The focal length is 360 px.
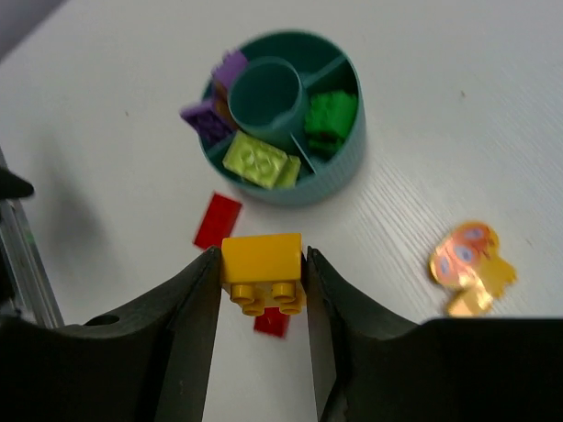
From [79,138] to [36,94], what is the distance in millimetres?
130

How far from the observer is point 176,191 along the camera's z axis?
43.7 centimetres

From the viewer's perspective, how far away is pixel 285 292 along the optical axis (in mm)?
132

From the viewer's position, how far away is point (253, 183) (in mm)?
321

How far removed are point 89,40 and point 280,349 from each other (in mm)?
519

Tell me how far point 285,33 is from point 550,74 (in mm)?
252

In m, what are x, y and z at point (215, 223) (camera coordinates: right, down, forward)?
(-0.072, 0.014, 0.392)

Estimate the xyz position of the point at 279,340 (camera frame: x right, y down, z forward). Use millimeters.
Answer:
(-2, 133, 366)

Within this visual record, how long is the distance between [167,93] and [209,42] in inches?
3.35

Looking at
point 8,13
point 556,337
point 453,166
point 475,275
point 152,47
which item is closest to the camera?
point 556,337

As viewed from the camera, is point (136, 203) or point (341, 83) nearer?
point (341, 83)

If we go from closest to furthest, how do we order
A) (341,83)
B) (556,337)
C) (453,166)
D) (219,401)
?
(556,337), (341,83), (453,166), (219,401)

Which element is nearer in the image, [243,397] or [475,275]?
[475,275]

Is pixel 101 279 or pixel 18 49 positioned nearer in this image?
pixel 101 279

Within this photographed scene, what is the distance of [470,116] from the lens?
0.352 meters

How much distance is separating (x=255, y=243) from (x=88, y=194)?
1.388ft

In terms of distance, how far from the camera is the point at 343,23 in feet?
1.358

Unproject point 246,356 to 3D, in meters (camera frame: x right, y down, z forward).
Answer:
(-0.037, 0.152, 0.373)

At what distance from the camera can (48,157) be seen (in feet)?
1.691

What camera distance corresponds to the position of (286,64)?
289 mm

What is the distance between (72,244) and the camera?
471 millimetres

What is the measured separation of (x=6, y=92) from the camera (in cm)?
57.2

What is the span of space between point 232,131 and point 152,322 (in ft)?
0.883
